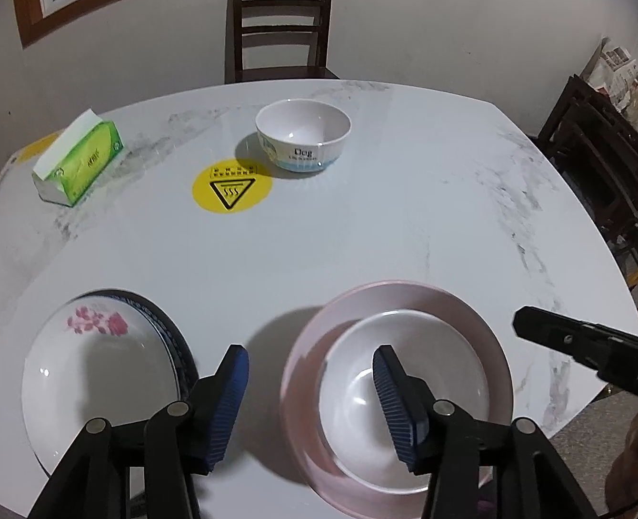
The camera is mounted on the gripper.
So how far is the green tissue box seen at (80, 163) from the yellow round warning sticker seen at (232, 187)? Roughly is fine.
233 mm
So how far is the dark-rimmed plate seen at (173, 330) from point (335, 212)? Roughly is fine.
210 mm
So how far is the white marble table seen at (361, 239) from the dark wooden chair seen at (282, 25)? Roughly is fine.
969 mm
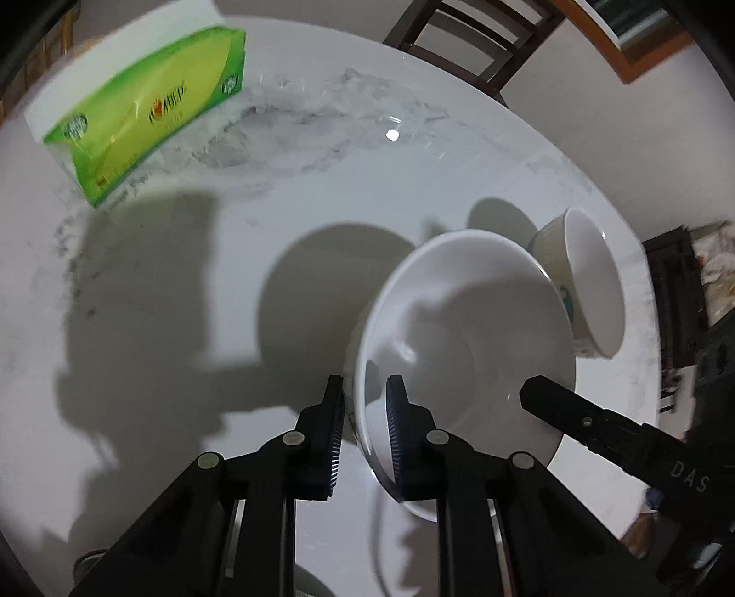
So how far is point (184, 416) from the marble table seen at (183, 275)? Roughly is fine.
70 mm
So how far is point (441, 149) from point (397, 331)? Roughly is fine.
169 mm
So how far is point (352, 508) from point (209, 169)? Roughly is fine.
212 mm
